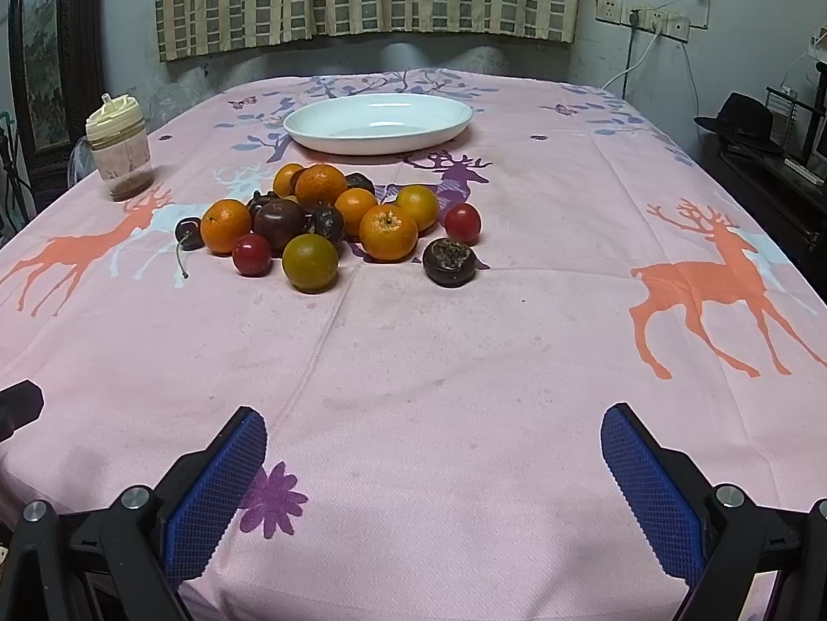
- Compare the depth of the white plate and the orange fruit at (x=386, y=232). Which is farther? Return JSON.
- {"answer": "white plate"}
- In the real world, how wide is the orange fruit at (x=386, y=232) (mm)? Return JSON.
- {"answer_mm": 41}
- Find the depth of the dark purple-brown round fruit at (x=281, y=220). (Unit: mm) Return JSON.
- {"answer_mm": 292}
